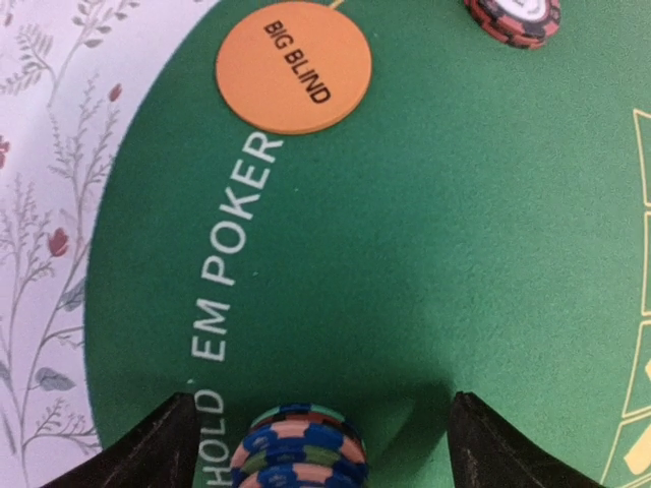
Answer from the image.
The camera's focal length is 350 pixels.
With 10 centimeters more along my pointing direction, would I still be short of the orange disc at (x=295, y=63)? No.
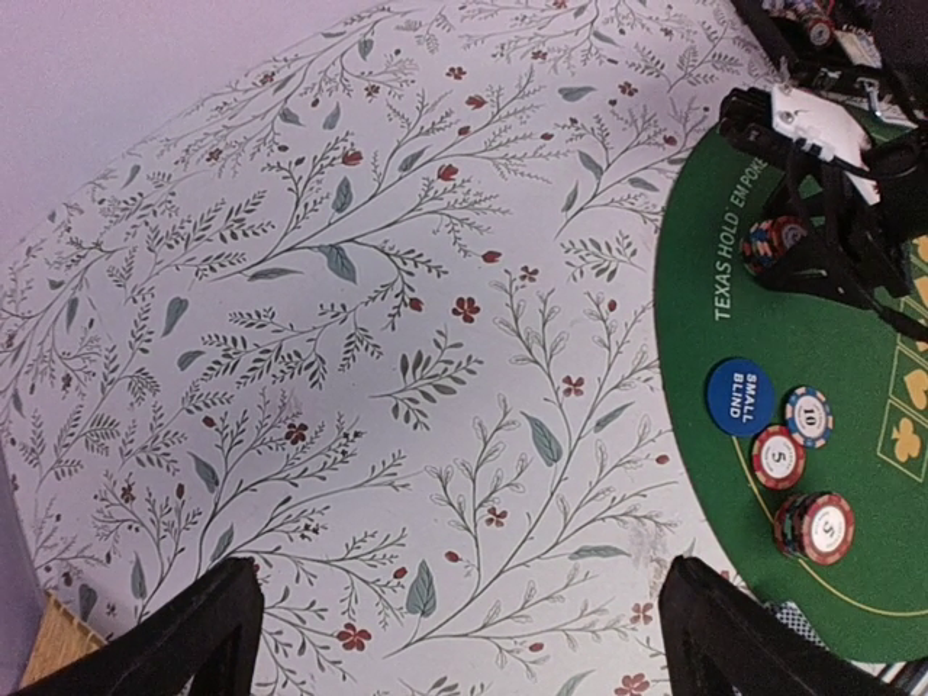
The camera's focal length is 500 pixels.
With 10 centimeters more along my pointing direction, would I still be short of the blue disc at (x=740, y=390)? Yes.
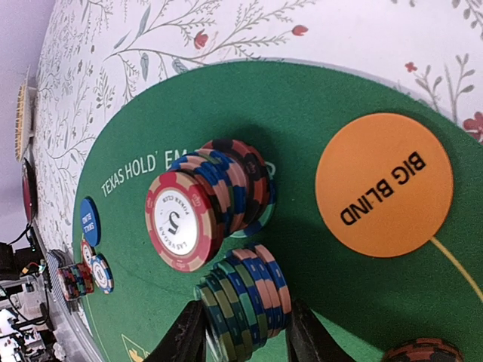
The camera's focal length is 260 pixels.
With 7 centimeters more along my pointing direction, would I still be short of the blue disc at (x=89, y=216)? Yes.
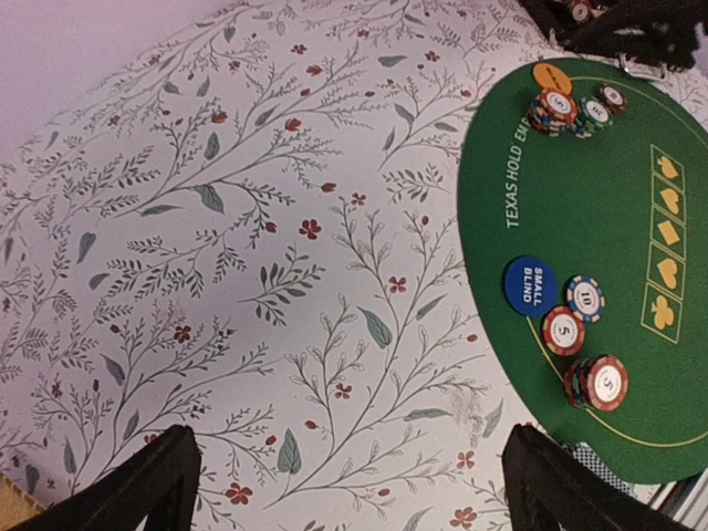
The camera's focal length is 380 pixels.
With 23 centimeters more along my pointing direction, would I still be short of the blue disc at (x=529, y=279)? No.
